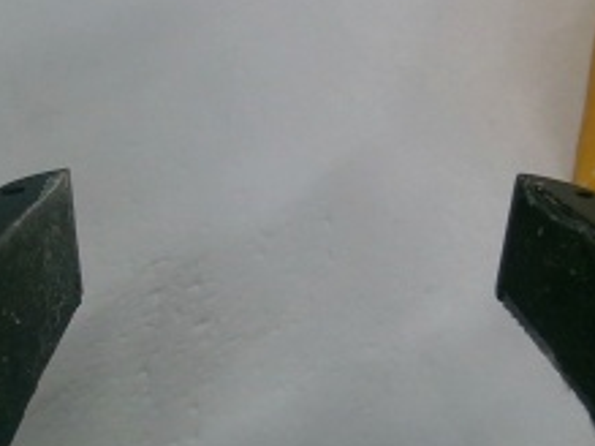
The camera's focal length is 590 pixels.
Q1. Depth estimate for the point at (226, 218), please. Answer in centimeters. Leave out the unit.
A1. 14.2

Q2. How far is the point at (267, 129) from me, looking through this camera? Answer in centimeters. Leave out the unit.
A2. 15.5

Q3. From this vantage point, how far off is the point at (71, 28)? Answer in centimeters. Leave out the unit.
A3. 15.3

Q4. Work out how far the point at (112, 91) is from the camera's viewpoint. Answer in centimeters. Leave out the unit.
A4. 14.8

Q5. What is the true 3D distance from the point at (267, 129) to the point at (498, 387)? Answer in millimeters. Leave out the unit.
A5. 85

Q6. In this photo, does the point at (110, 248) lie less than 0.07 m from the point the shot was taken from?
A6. no

